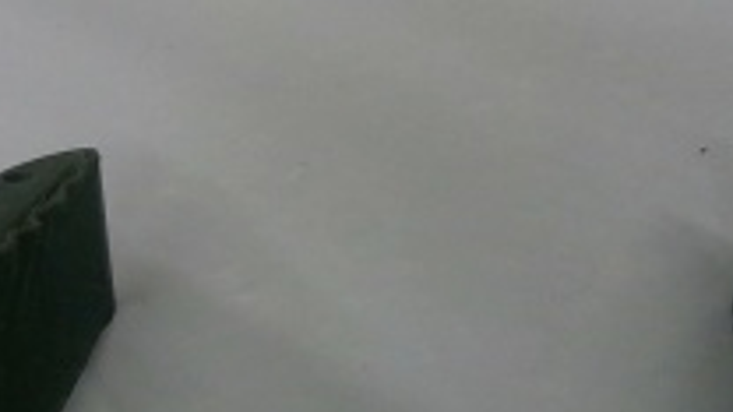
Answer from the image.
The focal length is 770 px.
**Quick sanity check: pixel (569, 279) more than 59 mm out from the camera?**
yes

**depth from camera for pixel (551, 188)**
approximately 116 mm

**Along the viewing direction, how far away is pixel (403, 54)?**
approximately 120 mm

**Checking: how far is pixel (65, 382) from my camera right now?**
approximately 88 mm

